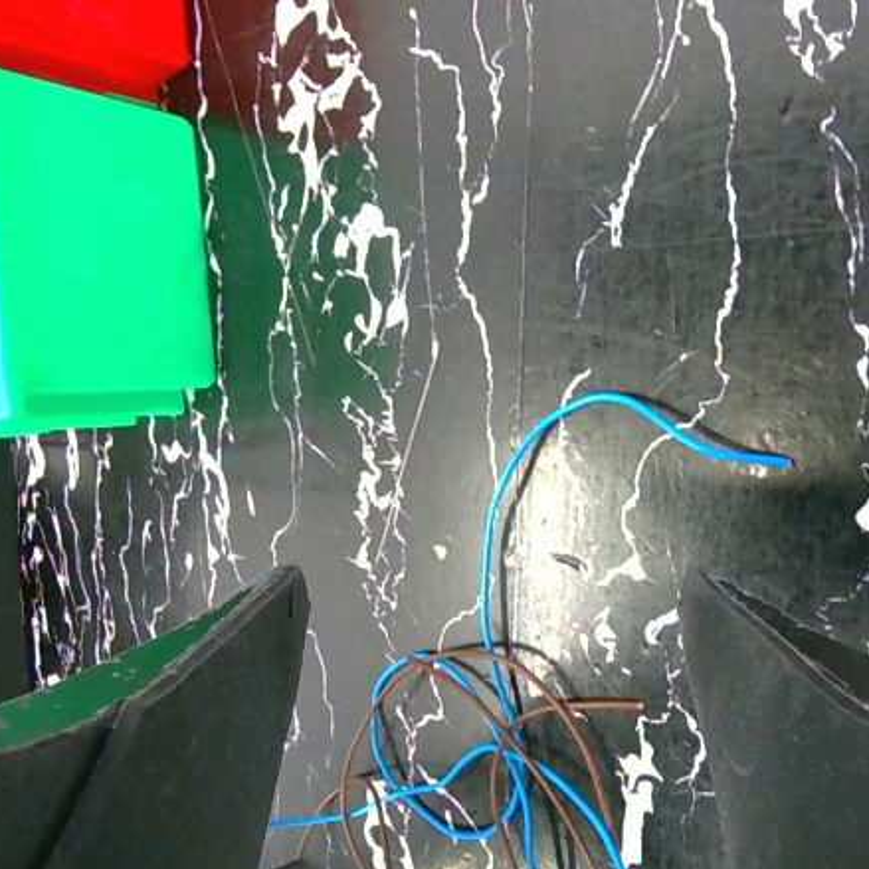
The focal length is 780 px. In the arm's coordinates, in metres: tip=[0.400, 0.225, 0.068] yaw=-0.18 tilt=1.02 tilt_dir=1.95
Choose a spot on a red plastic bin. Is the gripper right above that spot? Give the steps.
Red plastic bin: at (121, 48)
Going straight down, the gripper lands at: (638, 550)
Gap right in the picture ≈ -0.187 m
Gap up in the picture ≈ 0.166 m
Picture right, in the arm's axes = (cos(yaw), sin(yaw)) = (cos(-0.18), sin(-0.18)) = (0.984, -0.179)
Picture up, in the arm's axes = (-sin(yaw), cos(yaw)) = (0.179, 0.984)
Move = gap right * picture right + gap up * picture up = -0.187 * (0.984, -0.179) + 0.166 * (0.179, 0.984) = (-0.154, 0.197) m
Goal = tip + move = (0.400, 0.225) + (-0.154, 0.197) = (0.246, 0.422) m
Distance to move = sqrt((-0.154)^2 + 0.197^2) = 0.250 m
Lined up (within 0.02 m)? 0.250 >= 0.02, so no
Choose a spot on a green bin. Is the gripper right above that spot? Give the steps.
Green bin: at (72, 187)
Going straight down, the gripper lands at: (638, 550)
Gap right in the picture ≈ -0.180 m
Gap up in the picture ≈ 0.112 m
Picture right, in the arm's axes = (cos(yaw), sin(yaw)) = (cos(-0.18), sin(-0.18)) = (0.984, -0.179)
Picture up, in the arm's axes = (-sin(yaw), cos(yaw)) = (0.179, 0.984)
Move = gap right * picture right + gap up * picture up = -0.180 * (0.984, -0.179) + 0.112 * (0.179, 0.984) = (-0.157, 0.142) m
Goal = tip + move = (0.400, 0.225) + (-0.157, 0.142) = (0.243, 0.367) m
Distance to move = sqrt((-0.157)^2 + 0.142^2) = 0.212 m
Lined up (within 0.02 m)? 0.212 >= 0.02, so no
